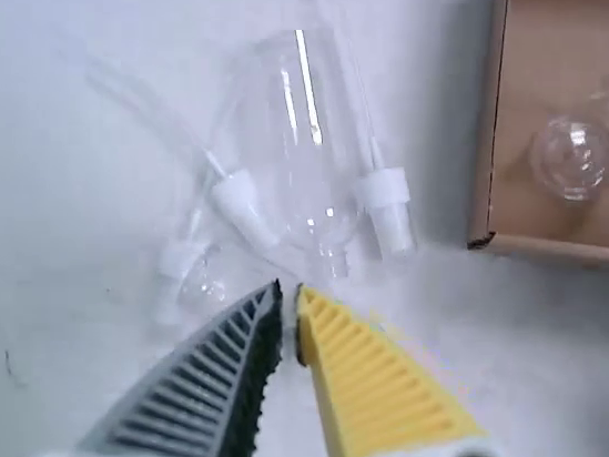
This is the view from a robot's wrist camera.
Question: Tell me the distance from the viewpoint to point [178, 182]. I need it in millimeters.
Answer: 266 mm

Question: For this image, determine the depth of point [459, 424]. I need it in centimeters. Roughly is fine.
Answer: 8 cm

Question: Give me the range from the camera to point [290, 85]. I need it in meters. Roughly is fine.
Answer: 0.26 m

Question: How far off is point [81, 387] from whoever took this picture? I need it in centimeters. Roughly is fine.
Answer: 26 cm

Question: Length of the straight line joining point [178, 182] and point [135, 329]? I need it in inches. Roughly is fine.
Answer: 3 in

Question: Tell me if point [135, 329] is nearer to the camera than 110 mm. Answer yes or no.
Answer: no

